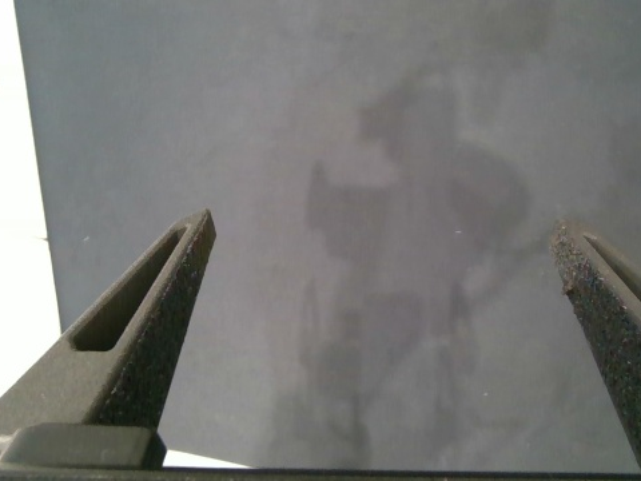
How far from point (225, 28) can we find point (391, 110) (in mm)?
122

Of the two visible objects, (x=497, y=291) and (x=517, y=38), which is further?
(x=497, y=291)

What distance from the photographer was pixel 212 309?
1.165ft

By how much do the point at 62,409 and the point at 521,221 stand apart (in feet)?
0.917

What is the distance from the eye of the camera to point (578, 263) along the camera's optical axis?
10.6 centimetres

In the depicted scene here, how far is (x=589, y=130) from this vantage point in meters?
0.257

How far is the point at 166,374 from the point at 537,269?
0.268m

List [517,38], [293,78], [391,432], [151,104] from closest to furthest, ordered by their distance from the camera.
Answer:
[517,38], [293,78], [151,104], [391,432]

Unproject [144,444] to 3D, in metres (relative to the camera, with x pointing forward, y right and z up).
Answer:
(0.063, -0.025, -0.029)

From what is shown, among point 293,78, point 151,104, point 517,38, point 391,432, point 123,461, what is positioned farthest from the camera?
point 391,432

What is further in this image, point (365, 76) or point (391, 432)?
point (391, 432)

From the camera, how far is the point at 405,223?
30.0cm

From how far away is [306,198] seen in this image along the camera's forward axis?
0.310 meters

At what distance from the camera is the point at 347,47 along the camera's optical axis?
0.274 metres

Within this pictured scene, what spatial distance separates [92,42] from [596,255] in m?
0.336

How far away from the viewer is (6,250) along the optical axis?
1.243 feet

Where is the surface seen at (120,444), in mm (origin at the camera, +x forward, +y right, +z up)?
(62, -28, -29)

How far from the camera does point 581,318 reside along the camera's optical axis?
0.105m

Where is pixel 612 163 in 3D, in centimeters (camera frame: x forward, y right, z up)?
(26.0, 18.3, 4.8)

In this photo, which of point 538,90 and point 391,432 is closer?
point 538,90

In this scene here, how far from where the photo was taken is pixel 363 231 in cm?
30.9

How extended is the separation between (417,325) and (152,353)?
0.261 meters
